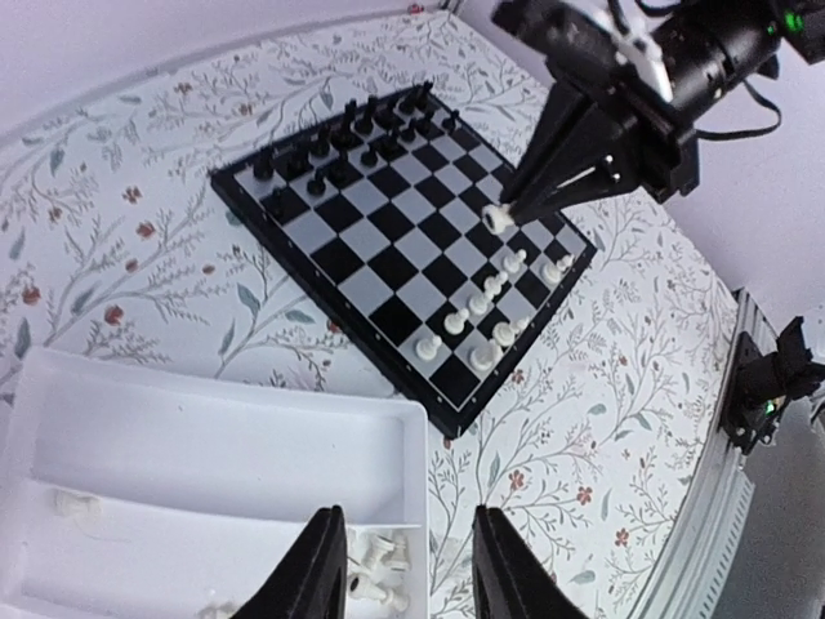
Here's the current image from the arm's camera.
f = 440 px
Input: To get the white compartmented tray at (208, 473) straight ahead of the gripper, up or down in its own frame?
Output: Down
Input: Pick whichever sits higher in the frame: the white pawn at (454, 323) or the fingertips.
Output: The white pawn at (454, 323)
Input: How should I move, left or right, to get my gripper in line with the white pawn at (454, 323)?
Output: Right
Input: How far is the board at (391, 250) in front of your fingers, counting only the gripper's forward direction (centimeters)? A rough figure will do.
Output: 27 cm
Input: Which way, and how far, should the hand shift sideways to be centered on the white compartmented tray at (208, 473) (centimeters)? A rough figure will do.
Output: Left: 13 cm
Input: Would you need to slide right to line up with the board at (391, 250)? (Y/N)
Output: N
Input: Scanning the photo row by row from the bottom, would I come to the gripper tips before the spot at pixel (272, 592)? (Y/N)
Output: N
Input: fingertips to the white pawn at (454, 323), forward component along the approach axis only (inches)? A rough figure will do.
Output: 9 in
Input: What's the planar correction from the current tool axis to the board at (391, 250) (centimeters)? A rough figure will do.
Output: Left: 2 cm and down: 3 cm
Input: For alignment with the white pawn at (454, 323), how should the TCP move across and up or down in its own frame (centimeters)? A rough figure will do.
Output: Right: 3 cm and down: 7 cm
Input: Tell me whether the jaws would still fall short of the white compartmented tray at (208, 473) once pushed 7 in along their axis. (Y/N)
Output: N
